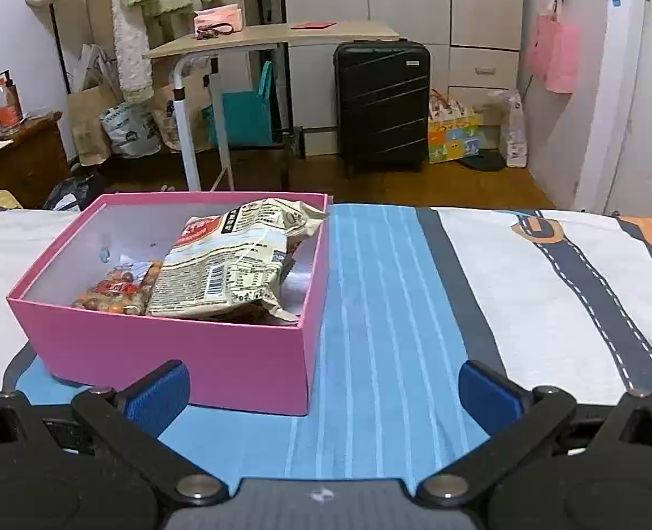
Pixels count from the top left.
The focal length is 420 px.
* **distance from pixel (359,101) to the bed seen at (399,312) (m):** 1.3
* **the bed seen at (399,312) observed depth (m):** 0.5
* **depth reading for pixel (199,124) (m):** 1.5
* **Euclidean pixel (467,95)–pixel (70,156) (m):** 1.8
